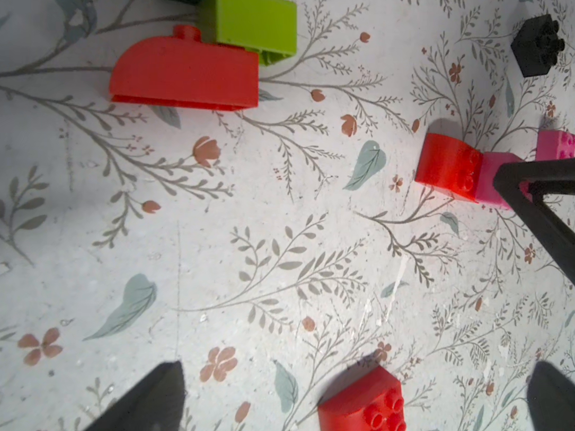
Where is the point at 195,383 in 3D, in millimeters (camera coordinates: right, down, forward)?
(-39, 70, 180)

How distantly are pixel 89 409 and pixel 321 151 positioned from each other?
140 mm

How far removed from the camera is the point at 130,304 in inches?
6.39

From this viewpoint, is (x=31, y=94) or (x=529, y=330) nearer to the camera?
(x=31, y=94)

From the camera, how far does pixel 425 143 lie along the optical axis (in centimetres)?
21.8

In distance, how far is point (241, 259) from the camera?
18.0 cm

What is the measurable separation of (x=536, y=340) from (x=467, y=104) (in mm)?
242

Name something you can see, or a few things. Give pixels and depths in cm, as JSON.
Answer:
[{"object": "loose red brick", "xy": [361, 415], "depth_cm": 20.6}]

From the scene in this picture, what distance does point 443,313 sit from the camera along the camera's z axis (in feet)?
0.83

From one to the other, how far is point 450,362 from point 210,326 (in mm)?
190

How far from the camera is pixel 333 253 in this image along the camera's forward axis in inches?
7.96

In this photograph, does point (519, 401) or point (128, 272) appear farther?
point (519, 401)

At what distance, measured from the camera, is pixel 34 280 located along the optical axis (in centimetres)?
14.8

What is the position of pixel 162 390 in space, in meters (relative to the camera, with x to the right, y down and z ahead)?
(-0.028, 0.039, 0.097)

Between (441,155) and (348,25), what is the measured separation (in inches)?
3.64

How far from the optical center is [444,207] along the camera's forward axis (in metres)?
0.24

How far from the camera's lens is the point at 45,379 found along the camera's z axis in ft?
0.51

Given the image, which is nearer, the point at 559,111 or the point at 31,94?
the point at 31,94
